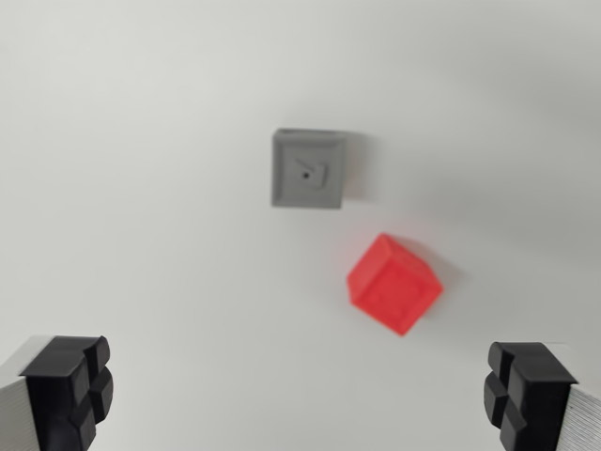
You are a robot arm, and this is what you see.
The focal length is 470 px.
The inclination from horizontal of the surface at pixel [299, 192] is 6°.
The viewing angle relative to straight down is 16°.
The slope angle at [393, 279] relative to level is 3°.
